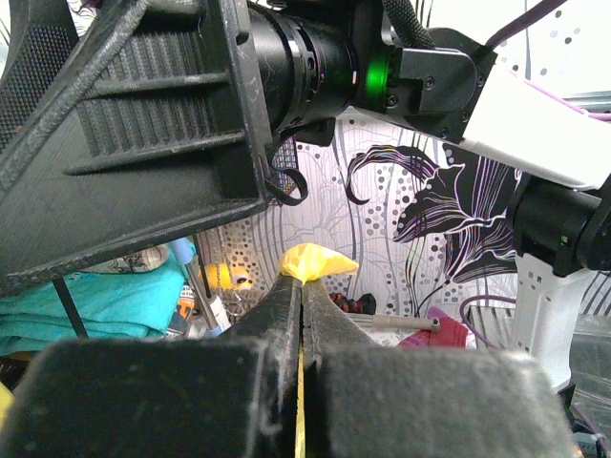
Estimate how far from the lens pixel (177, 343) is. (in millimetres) 35
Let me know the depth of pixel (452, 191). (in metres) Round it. 0.74
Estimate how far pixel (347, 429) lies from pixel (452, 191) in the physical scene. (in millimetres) 774
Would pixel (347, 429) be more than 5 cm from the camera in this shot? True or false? False
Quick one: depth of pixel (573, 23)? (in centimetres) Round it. 56
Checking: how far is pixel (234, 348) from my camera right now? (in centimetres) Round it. 4
